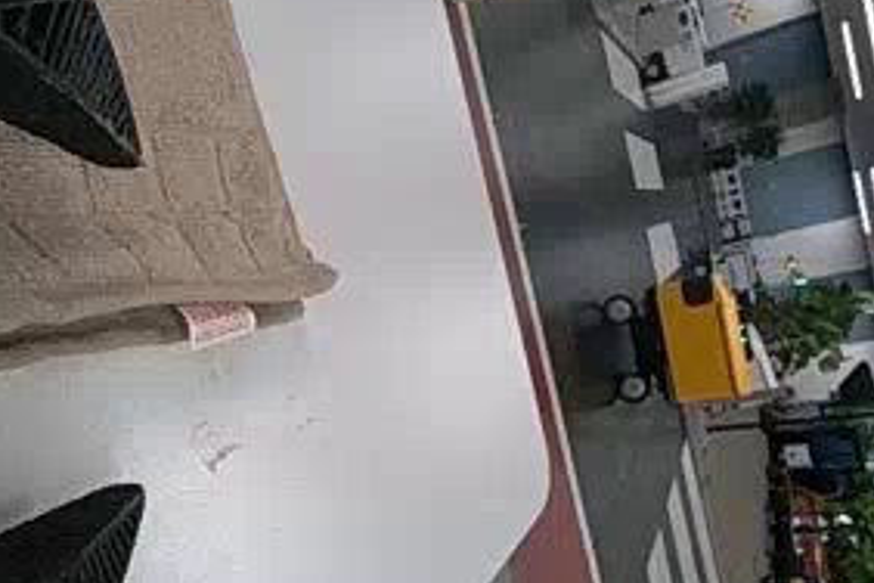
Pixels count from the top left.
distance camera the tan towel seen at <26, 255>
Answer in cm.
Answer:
19.3 cm
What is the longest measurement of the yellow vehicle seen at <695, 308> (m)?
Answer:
0.732 m
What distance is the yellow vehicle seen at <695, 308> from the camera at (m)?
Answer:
3.875 m
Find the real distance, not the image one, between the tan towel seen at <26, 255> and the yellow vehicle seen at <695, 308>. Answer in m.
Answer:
4.096 m
